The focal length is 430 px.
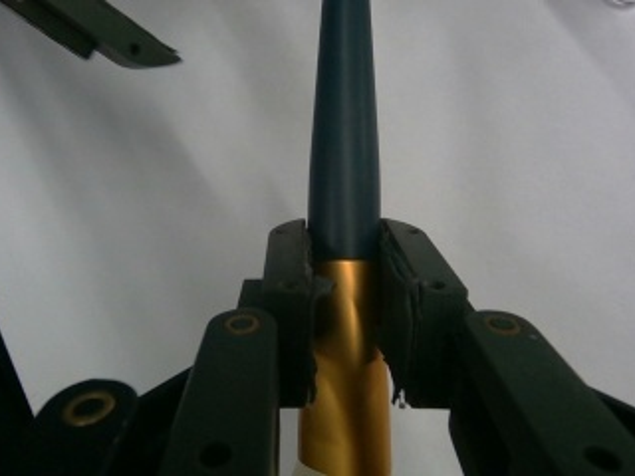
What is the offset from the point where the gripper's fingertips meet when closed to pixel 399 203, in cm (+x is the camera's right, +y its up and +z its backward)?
(2.9, 2.3, -6.5)

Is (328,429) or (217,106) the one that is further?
(217,106)

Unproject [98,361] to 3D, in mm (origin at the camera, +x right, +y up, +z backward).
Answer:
(-94, -53, -179)

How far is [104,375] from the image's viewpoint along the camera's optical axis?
179 millimetres

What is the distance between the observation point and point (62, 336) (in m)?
0.182

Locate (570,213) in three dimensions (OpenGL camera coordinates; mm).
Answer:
(99, 10, -171)

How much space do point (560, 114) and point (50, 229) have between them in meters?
0.223

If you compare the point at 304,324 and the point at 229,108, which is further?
the point at 229,108

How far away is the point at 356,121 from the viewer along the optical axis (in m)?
0.099

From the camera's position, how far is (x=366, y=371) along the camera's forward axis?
91 millimetres

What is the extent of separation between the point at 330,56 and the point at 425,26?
0.105 meters

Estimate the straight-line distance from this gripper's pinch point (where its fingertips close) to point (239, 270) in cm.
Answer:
7.7

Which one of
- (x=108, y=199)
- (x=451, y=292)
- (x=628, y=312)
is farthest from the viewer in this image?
(x=108, y=199)

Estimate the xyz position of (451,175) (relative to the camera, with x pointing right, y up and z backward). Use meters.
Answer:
(0.054, 0.025, -0.177)

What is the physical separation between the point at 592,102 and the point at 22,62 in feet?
0.833

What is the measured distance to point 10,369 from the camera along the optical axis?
19.6 centimetres

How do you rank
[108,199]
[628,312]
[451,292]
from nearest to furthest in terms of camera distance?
[451,292] < [628,312] < [108,199]

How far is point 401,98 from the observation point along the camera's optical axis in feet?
0.599

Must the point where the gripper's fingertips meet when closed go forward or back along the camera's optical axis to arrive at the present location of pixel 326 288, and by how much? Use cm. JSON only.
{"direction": "back", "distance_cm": 2.1}

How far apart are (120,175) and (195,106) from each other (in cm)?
4.6

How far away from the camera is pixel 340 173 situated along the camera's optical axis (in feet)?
0.320

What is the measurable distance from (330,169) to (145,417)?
62mm

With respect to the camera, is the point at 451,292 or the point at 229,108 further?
the point at 229,108

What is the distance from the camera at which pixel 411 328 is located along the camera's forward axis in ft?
0.255

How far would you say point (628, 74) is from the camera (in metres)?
0.176

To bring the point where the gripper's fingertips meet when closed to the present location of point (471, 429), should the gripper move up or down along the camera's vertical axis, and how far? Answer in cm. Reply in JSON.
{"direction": "down", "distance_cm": 2.3}

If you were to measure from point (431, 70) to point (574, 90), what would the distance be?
2.25 inches
